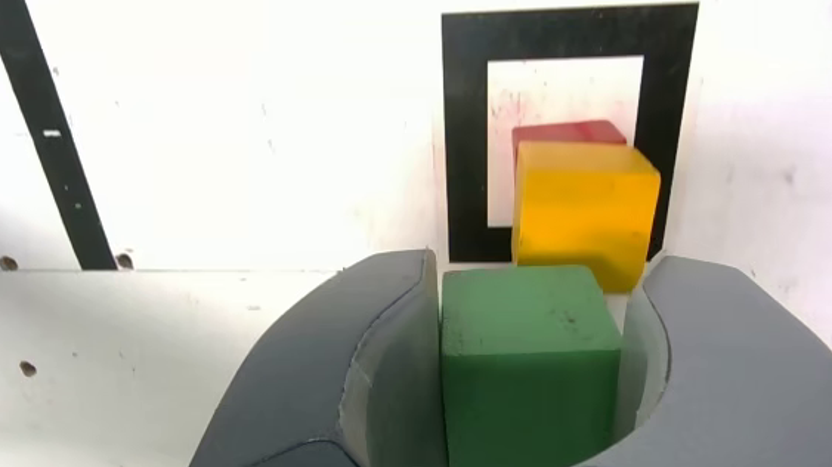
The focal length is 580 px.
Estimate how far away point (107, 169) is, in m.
0.267
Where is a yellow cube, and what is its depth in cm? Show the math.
Pixel: (587, 197)
Edge pixels: (515, 211), (652, 221)
Apparent span = √((652 - 515)² + (221 - 211)²) = 137 px
True span ≈ 3.9 cm
Distance = focal length × true span / apparent span = 580 × 3.9 / 137 = 16.5 cm
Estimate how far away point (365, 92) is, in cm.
24.1
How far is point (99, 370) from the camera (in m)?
0.325
